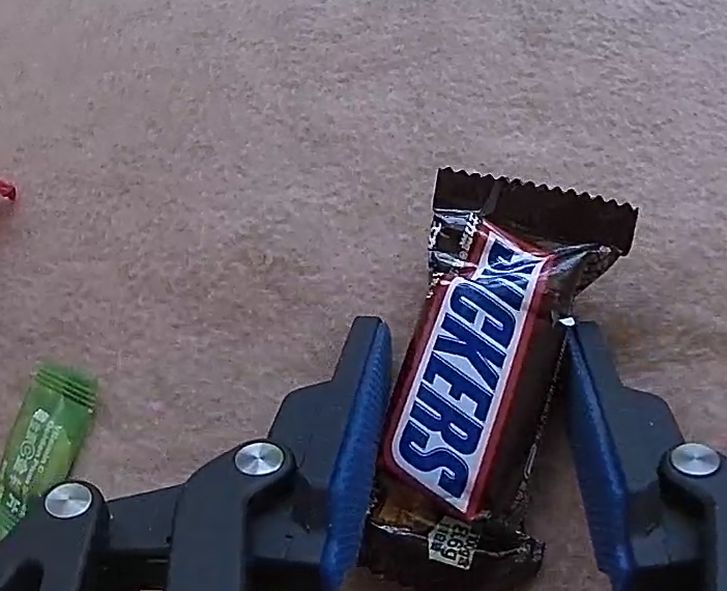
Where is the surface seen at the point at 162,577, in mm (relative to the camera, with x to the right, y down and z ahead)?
(-28, 39, 78)

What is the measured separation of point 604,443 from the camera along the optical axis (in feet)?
0.28

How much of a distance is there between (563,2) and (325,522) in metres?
0.15

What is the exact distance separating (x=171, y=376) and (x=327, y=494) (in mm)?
71

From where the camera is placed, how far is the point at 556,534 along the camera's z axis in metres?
0.11

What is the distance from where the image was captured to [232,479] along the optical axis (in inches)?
3.21

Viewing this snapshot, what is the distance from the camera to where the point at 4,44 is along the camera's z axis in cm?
21.3

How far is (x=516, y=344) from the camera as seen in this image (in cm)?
10.8

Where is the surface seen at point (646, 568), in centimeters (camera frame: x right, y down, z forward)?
(3.2, 3.5, 6.7)

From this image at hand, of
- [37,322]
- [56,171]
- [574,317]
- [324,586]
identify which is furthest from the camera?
[56,171]

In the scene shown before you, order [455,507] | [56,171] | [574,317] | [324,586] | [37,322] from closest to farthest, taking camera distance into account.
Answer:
[324,586] < [455,507] < [574,317] < [37,322] < [56,171]

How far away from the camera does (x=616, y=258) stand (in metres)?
0.12

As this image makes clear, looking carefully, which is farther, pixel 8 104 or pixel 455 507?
pixel 8 104

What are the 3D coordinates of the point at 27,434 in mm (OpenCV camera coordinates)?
(-83, 37, 140)

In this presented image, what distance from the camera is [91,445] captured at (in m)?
0.14

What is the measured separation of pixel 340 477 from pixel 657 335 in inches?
2.86

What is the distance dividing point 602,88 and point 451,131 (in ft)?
0.13

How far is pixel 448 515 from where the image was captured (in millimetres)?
104

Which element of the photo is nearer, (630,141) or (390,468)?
(390,468)

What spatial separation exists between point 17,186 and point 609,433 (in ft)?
0.59

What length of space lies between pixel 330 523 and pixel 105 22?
0.20 meters

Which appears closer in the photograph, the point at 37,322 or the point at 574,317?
the point at 574,317

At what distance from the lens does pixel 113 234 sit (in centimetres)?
16.2
